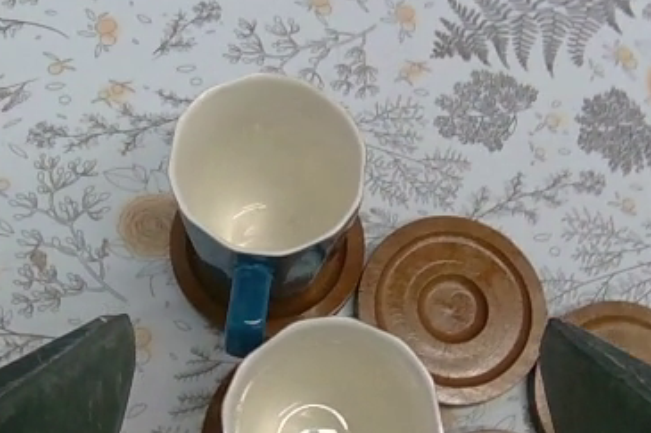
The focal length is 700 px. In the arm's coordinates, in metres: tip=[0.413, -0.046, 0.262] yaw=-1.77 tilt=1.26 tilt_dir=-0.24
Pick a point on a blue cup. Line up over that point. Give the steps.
Blue cup: at (270, 155)
Spot straight below the gripper: (292, 426)
Error right in the image ≈ -0.015 m
Error up in the image ≈ 0.125 m
Image right, in the arm's axes = (cos(yaw), sin(yaw)) = (cos(-1.77), sin(-1.77)) = (-0.198, -0.980)
Image up, in the arm's axes = (-sin(yaw), cos(yaw)) = (0.980, -0.198)
Move = error right × image right + error up × image up = -0.015 × (-0.198, -0.980) + 0.125 × (0.980, -0.198) = (0.125, -0.010) m
Goal = tip + move = (0.413, -0.046) + (0.125, -0.010) = (0.538, -0.056) m
Distance to move = √(0.125² + (-0.010)²) = 0.125 m
Lined up before the move (within 0.02 m)? 0.125 ≥ 0.02, so no
